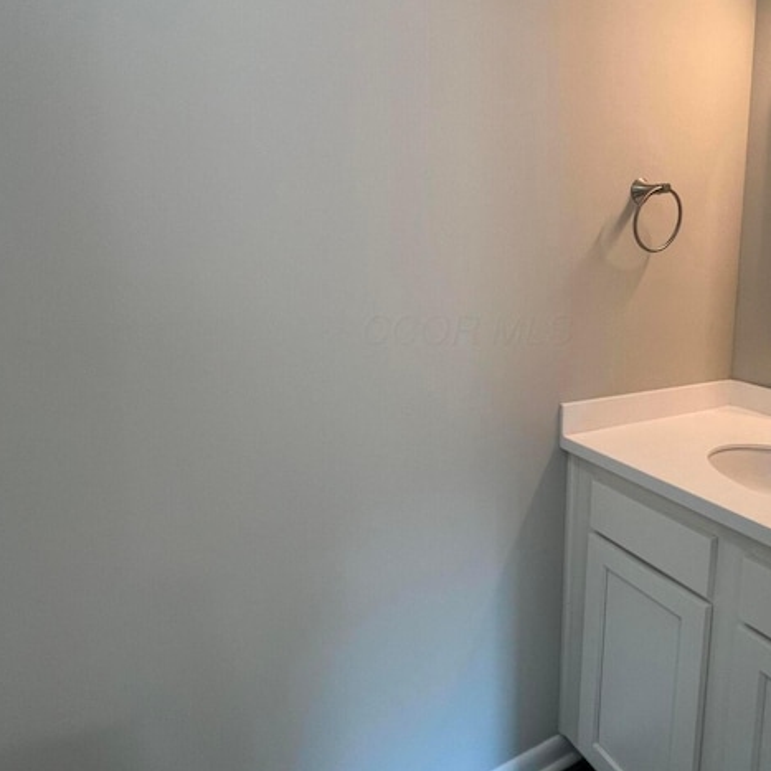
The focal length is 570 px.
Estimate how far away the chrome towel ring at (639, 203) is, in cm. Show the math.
Endpoints: (656, 182), (656, 255)
Actual span ~ 18.2 cm
Span in the image = 255 - 182 = 73 px
Distance from the camera = focal length * actual span / span in the image = 570 * 18.2 / 73 = 142.1 cm
